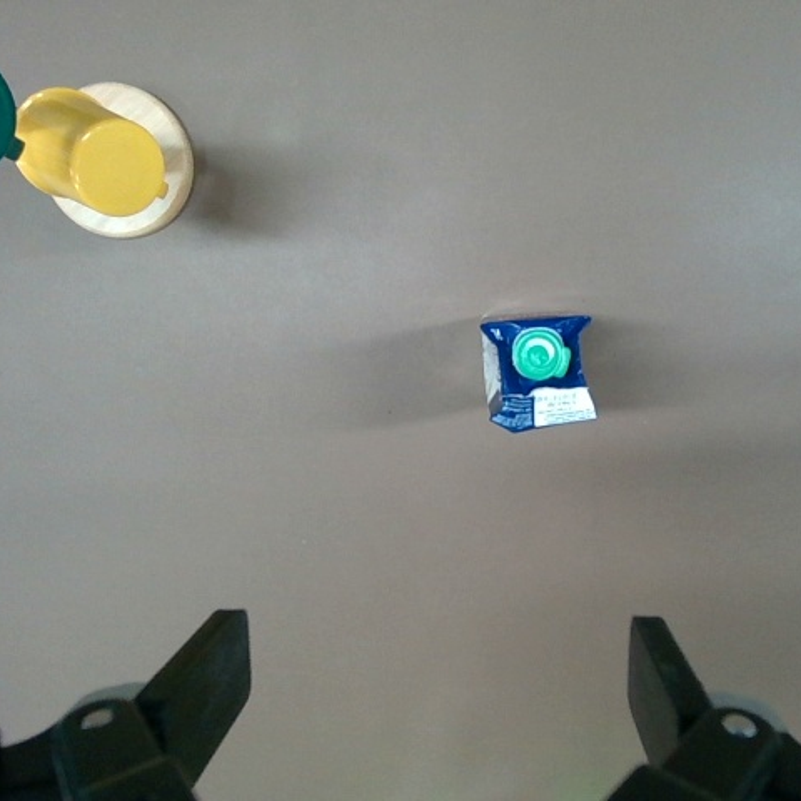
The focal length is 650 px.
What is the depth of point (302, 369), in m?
0.609
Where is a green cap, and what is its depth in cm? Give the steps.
Position in the image: (539, 354)
Opposite edges: (513, 353), (569, 353)
Size in pixels = 569 - 513 = 56 px
Physical size: about 3.5 cm
Depth = focal length * physical size / size in pixels = 650 * 3.5 / 56 = 40.6 cm
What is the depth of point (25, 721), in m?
0.670
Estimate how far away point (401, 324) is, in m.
0.602
